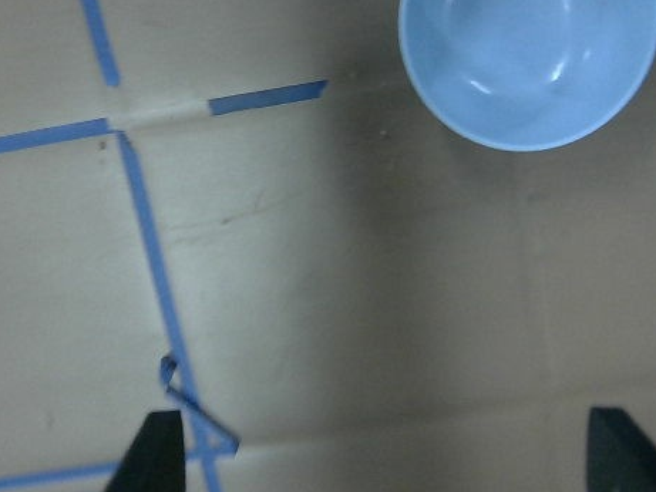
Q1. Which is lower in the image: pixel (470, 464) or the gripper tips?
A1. pixel (470, 464)

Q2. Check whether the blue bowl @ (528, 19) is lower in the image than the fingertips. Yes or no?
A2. no

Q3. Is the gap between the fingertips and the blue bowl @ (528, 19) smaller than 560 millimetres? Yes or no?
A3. yes

